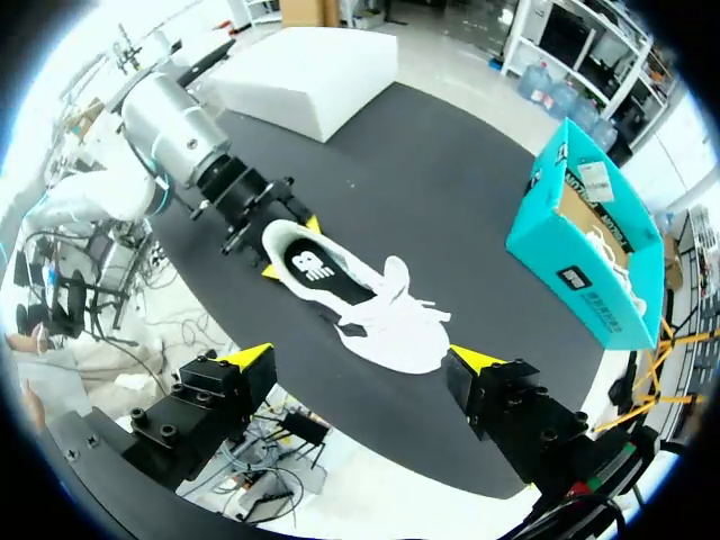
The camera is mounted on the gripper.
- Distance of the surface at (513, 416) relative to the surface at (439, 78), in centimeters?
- 231.6 cm
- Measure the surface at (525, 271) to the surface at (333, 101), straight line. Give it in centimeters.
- 47.4 cm
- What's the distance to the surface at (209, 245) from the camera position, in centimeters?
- 40.2 cm
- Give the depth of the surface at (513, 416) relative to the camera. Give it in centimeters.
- 5.2 cm
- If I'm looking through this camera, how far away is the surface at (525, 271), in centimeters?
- 35.8 cm
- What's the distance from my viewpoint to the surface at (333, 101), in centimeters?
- 37.1 cm
